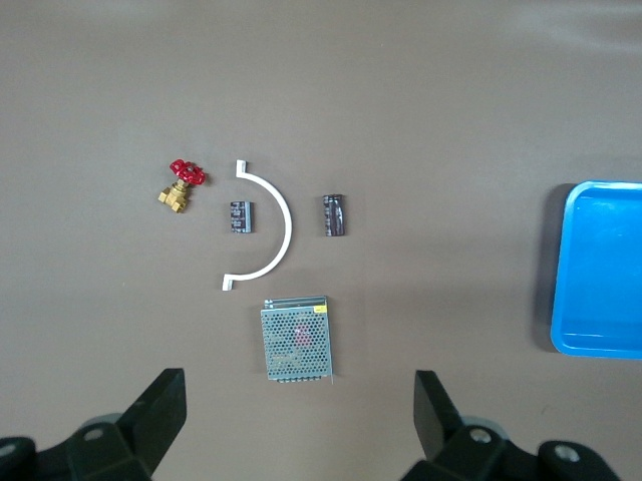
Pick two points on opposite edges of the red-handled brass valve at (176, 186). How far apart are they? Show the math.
Physical size ≈ 7.2 cm
Endpoints: (165, 202), (194, 163)
Size in the image = √((194 - 165)² + (202 - 163)²) = 49 px
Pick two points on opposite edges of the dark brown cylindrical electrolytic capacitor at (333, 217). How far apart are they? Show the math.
Physical size ≈ 6.1 cm
Endpoints: (332, 194), (335, 235)
Size in the image = √((335 - 332)² + (235 - 194)²) = 41 px
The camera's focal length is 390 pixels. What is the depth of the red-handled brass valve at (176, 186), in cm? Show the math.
Distance = focal length · physical size / size in the image = 390 · 7.2 / 49 = 57.3 cm
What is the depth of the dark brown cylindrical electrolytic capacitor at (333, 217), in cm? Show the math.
Distance = focal length · physical size / size in the image = 390 · 6.1 / 41 = 58.0 cm
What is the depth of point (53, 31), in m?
0.577
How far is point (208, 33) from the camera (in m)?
0.574
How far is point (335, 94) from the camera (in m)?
0.581
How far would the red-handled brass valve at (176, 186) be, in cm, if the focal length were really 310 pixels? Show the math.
Distance = focal length · physical size / size in the image = 310 · 7.2 / 49 = 45.6 cm
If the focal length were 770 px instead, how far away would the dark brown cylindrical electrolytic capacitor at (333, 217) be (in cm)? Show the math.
Distance = focal length · physical size / size in the image = 770 · 6.1 / 41 = 114.6 cm
